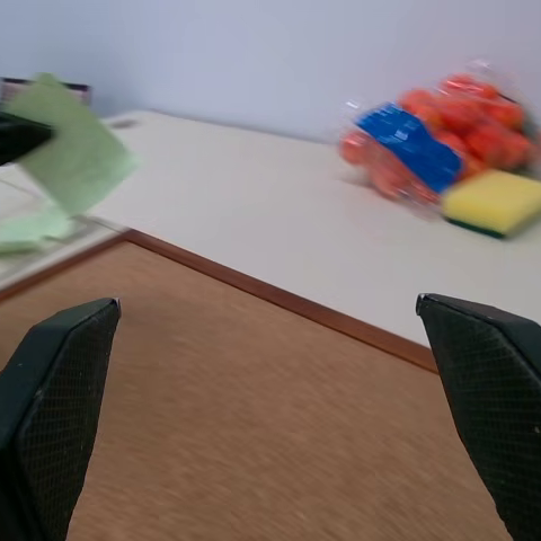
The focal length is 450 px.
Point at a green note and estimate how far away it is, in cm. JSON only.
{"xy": [85, 162], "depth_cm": 26.2}
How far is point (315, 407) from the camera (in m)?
0.243
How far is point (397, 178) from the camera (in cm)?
50.5
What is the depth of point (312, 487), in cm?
20.1
